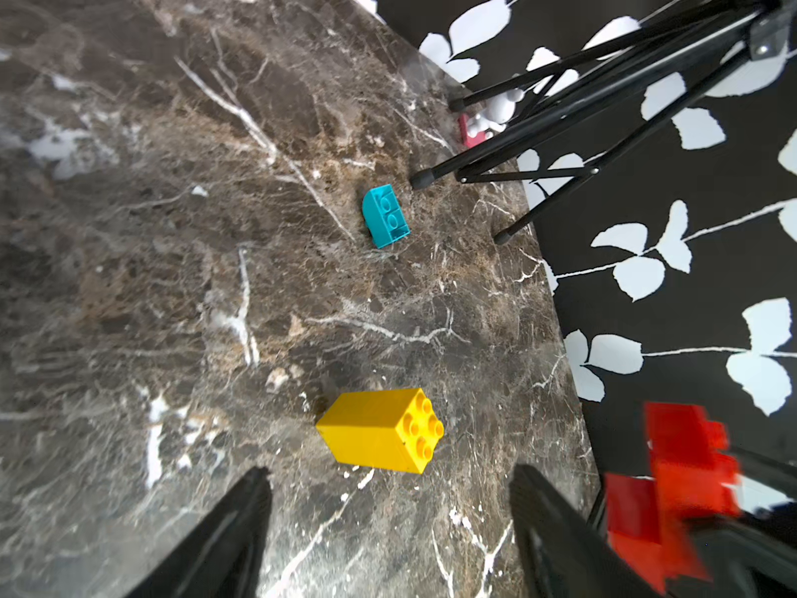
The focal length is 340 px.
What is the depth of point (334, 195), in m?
0.297
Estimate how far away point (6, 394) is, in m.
0.135
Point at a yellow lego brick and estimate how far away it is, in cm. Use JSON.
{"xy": [382, 428], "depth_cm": 18.7}
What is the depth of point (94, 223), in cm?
16.9
